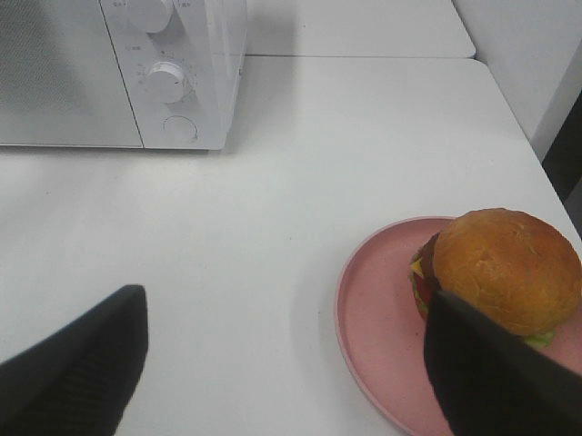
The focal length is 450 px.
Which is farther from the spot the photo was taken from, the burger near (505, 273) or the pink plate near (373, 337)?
the pink plate

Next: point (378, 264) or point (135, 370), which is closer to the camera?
point (135, 370)

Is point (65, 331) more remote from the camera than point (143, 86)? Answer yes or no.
no

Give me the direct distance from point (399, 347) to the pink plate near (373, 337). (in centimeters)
about 2.1 cm

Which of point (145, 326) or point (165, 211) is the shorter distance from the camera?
point (145, 326)

